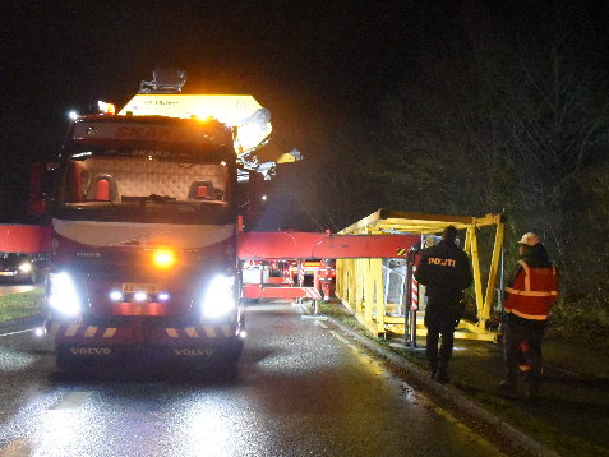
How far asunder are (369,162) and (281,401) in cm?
2008

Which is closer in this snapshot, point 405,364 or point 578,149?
point 405,364

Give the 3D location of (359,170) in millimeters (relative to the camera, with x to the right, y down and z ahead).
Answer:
(2215, -2334, 30921)

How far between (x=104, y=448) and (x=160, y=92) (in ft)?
34.1

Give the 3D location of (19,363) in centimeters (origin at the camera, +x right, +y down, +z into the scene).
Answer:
(-410, 195, 1137)

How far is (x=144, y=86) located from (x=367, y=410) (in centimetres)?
1010

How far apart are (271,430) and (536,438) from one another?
94.8 inches

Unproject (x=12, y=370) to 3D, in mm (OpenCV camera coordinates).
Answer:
(-3942, 1927, 10645)

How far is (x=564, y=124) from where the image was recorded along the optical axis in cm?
2019

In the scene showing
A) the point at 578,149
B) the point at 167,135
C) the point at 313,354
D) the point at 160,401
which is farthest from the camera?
the point at 578,149

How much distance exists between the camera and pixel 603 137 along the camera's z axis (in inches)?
766

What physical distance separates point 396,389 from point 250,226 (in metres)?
3.69

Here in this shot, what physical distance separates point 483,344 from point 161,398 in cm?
657

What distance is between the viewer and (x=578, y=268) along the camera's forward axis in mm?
16325

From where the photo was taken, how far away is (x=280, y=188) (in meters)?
35.7

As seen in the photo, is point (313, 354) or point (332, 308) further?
point (332, 308)

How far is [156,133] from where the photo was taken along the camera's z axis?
34.1 ft

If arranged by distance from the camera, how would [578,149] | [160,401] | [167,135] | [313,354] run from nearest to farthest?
[160,401]
[167,135]
[313,354]
[578,149]

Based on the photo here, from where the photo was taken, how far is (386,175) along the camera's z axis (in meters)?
26.0

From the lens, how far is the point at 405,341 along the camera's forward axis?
12888mm

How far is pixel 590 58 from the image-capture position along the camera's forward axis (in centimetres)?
1972

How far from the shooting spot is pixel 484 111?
2165 cm

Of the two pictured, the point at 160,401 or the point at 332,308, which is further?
the point at 332,308
